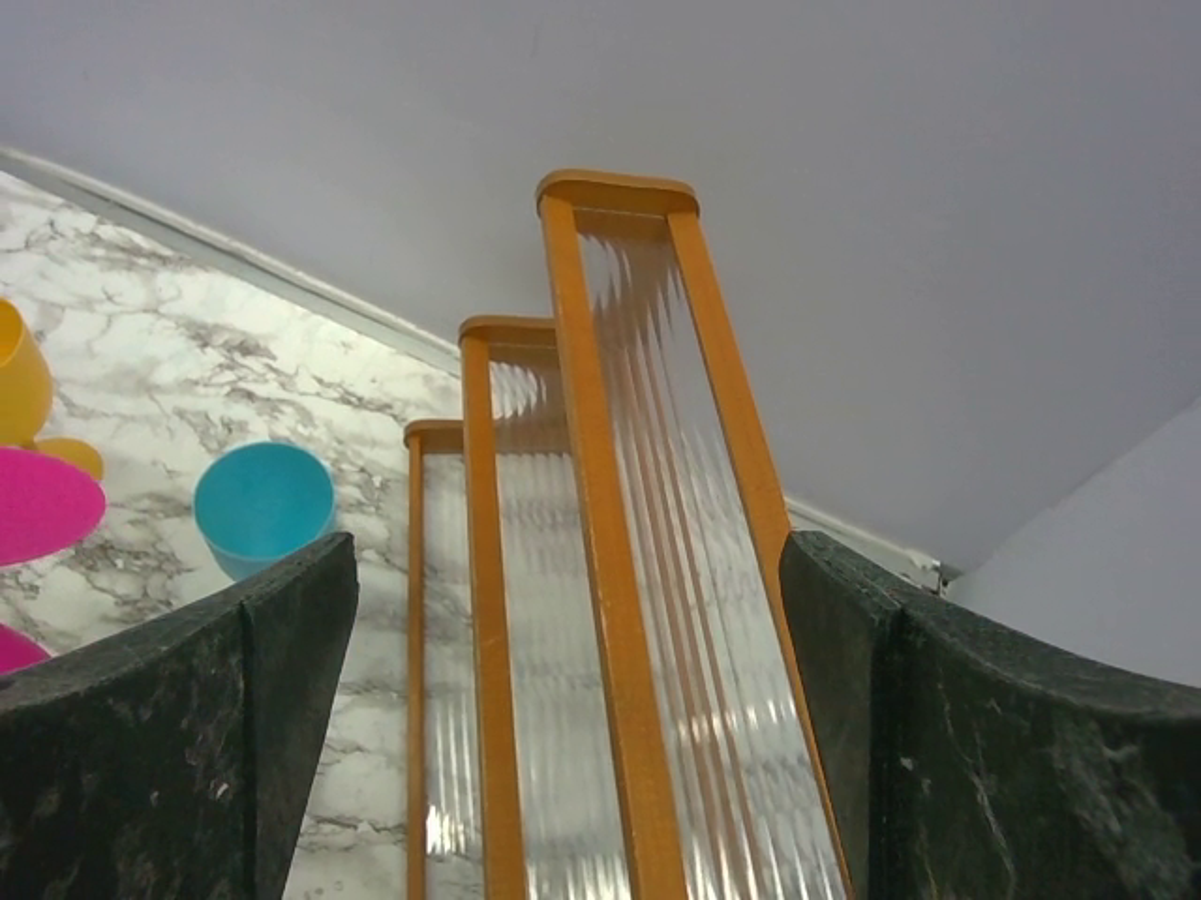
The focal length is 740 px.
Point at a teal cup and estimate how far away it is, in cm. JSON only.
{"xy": [265, 501], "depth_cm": 49.8}
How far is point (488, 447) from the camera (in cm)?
51.5
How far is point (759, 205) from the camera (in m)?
0.54
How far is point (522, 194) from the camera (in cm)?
61.3
